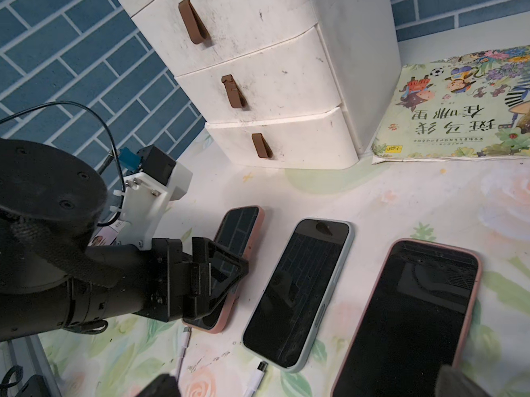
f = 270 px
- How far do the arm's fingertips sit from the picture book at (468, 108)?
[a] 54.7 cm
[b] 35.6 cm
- b
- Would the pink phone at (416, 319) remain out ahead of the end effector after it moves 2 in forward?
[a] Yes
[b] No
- a
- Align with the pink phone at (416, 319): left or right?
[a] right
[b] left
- a
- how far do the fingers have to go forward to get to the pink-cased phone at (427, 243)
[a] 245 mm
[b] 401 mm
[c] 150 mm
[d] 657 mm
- c
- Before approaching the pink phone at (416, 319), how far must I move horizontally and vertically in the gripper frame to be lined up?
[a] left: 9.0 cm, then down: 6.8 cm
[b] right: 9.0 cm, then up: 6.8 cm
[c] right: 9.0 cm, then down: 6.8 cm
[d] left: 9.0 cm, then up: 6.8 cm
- c
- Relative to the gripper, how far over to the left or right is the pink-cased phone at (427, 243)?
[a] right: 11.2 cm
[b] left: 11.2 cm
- a
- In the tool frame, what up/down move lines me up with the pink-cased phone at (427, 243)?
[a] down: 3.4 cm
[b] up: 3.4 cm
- a
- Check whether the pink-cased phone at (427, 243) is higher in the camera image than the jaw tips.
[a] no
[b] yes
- b
